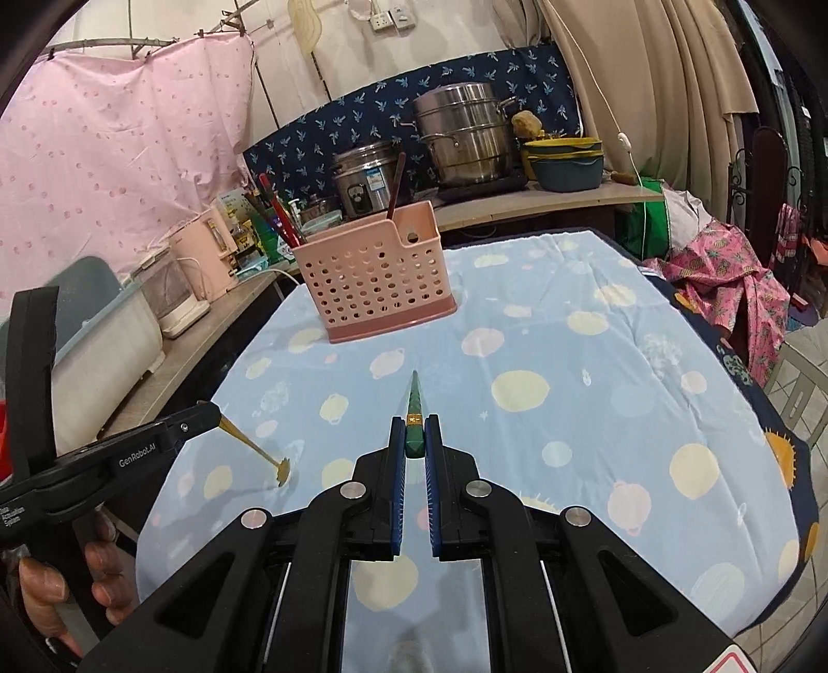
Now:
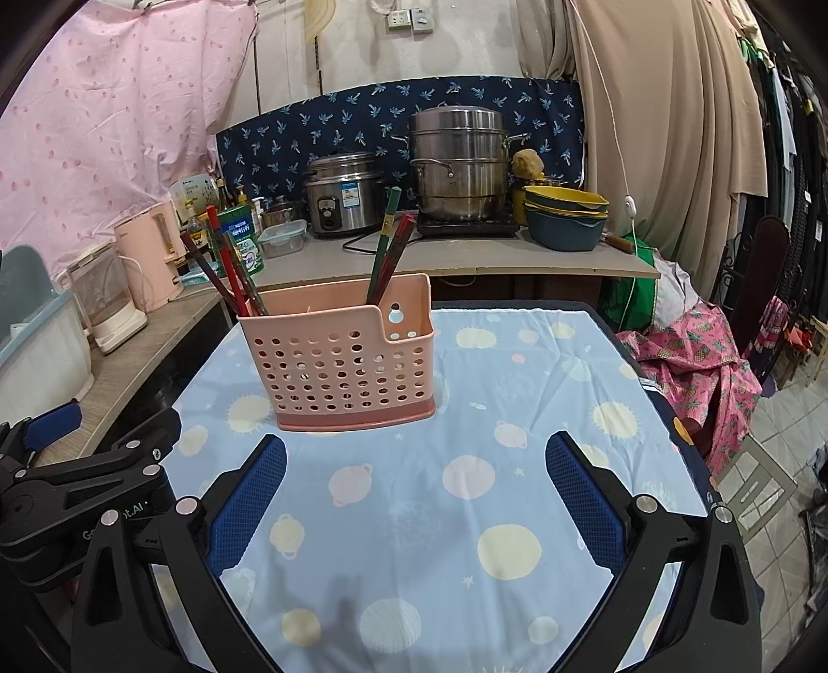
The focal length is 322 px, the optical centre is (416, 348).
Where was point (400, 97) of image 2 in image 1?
[401, 89]
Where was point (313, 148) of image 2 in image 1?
[334, 148]
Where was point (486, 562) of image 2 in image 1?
[500, 399]
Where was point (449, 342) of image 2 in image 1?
[468, 266]
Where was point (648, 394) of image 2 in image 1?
[647, 277]
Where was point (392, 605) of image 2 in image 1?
hidden
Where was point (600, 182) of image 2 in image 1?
[598, 130]
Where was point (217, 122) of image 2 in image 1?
[241, 142]
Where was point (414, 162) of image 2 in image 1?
[423, 139]
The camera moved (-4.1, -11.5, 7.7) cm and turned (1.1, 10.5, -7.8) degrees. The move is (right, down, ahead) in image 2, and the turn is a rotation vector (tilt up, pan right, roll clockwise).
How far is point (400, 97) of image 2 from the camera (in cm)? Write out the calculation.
Match in image 1: (401, 89)
Lens distortion: too large to triangulate
Estimated depth ≈ 88.0 cm
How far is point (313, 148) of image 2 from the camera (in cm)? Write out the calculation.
Match in image 1: (334, 148)
Lens distortion: too large to triangulate
Estimated depth ≈ 100.1 cm
